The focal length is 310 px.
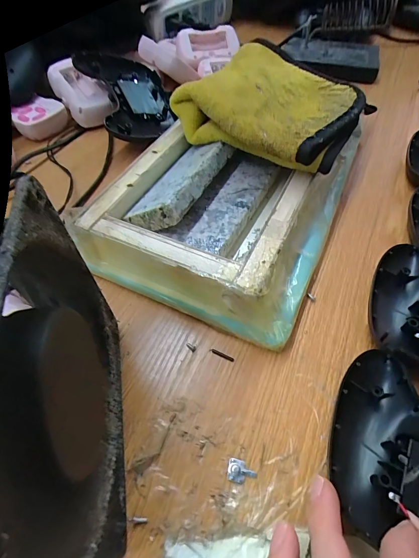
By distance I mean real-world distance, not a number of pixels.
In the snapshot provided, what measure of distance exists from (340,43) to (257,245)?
0.438 metres

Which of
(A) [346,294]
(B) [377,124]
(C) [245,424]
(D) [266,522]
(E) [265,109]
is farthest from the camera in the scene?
(B) [377,124]

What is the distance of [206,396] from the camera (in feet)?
0.596

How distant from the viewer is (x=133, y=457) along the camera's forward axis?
163 mm

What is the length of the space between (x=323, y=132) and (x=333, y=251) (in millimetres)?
88

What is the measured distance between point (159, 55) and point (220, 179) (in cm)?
23.2

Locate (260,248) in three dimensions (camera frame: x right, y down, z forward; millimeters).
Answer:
(32, -19, 193)

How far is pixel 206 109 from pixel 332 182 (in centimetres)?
12.2

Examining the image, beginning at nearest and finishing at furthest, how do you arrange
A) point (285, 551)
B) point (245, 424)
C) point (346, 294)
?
point (285, 551)
point (245, 424)
point (346, 294)

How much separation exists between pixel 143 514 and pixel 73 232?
0.549 feet

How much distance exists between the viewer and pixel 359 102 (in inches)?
10.33

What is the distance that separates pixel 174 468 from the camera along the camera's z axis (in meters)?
0.161

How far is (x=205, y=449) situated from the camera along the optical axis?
16.5 centimetres

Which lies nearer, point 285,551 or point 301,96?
point 285,551

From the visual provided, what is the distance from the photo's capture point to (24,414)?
3.72 inches

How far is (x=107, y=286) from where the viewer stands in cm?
22.7

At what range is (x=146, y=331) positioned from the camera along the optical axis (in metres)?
0.208

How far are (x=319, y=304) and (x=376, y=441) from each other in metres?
0.087

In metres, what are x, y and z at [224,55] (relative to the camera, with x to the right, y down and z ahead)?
(0.021, -0.301, 0.418)

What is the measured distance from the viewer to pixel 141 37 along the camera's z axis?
400 mm

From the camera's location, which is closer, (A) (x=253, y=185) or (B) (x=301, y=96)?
(A) (x=253, y=185)

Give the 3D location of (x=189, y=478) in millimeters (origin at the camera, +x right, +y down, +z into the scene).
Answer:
(-10, 102, 158)
